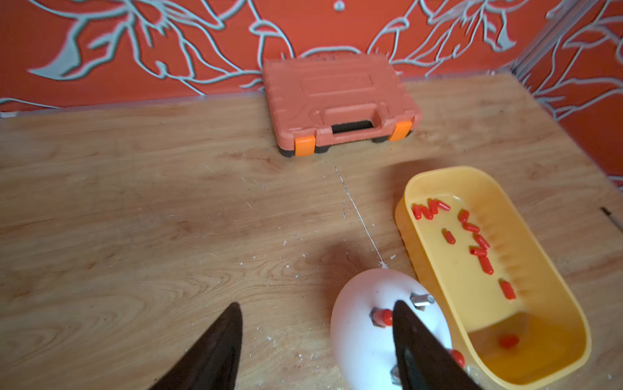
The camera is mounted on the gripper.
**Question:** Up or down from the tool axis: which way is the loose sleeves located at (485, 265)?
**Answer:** Down

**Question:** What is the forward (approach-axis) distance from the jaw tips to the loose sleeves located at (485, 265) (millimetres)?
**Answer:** Approx. 183mm

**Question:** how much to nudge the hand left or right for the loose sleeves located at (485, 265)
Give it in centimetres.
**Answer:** Right 25.8cm

